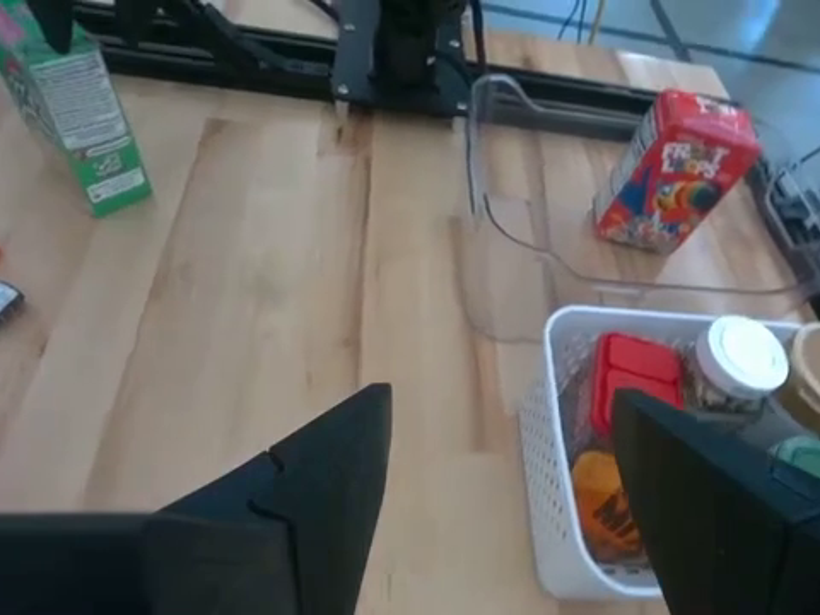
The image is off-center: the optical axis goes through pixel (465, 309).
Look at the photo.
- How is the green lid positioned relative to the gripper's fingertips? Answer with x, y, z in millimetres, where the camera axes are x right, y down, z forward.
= (149, 47, 146)
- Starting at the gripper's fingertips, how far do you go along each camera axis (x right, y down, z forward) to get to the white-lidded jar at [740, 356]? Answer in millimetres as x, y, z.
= (133, 5, 173)
